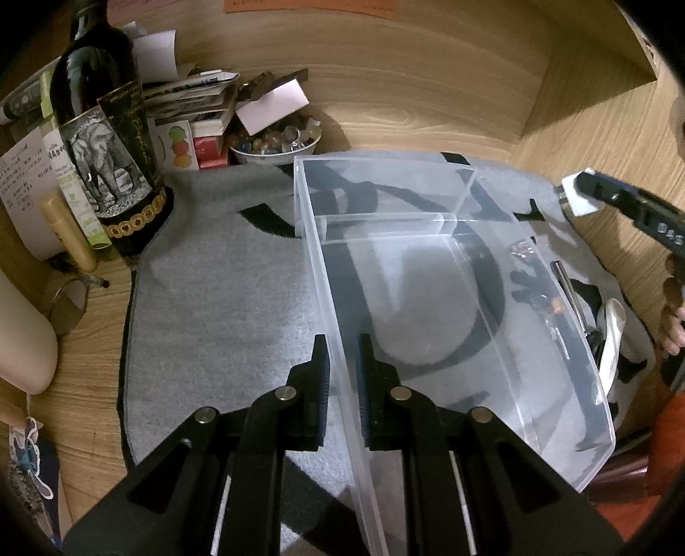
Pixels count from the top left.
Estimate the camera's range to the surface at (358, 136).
0.349m
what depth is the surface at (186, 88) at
0.154m
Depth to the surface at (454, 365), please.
0.174m
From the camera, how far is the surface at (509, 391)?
0.164m
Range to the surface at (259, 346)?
0.166m
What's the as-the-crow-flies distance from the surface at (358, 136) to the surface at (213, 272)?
0.286m
